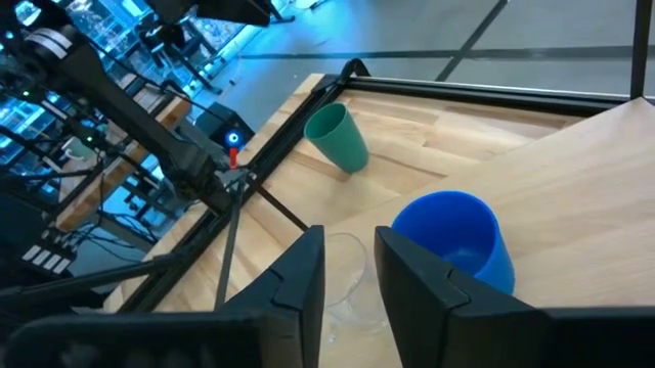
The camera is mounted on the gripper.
Suppose a lens blur is added that grows stronger with distance from the camera. Which of the green cup or the blue mug would be more blurred? the green cup
To stop the blue mug from being pushed sideways into the green cup, which side of the blue mug should a stopper go on, left or right, as the camera sees it? left
If the image is given a quarter turn counterclockwise, would the blue mug end up above or below the green cup? above
If a point cloud filter discards everything nearer than a cutoff distance, which of the blue mug or the green cup could survive while the other is cut? the green cup
If fog creeps into the image from the bottom edge, which of the blue mug or the green cup is swallowed first? the blue mug
If the image is revealed gradually from the bottom up, which of the green cup or the blue mug appears first? the blue mug
